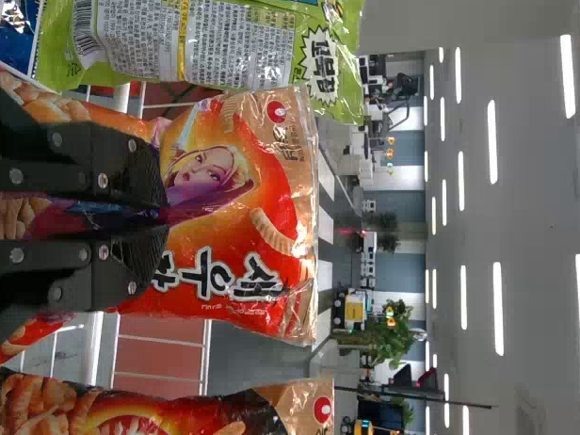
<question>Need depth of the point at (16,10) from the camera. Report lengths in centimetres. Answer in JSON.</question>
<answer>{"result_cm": 24.8}</answer>
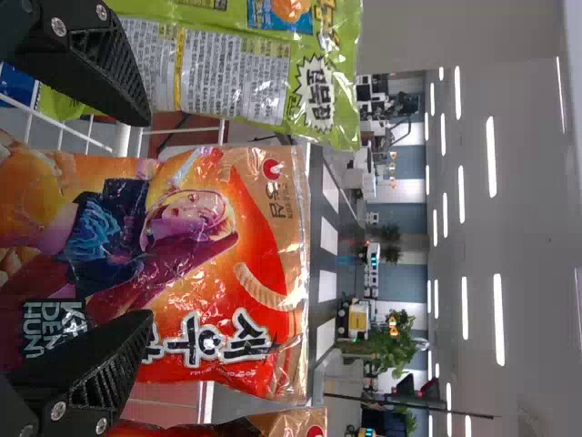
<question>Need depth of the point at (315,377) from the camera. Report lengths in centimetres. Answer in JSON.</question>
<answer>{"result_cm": 538.6}</answer>
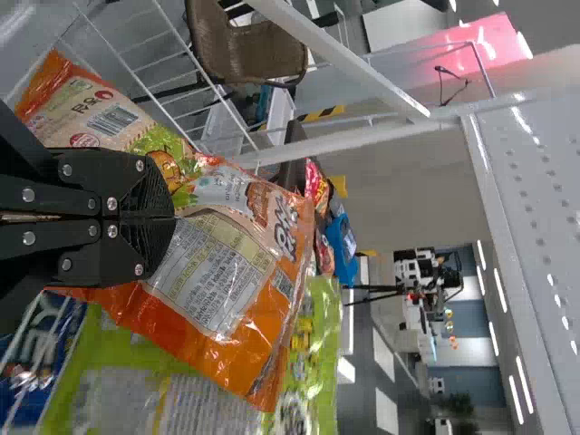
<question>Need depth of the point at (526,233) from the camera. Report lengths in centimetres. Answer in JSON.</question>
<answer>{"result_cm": 28.5}</answer>
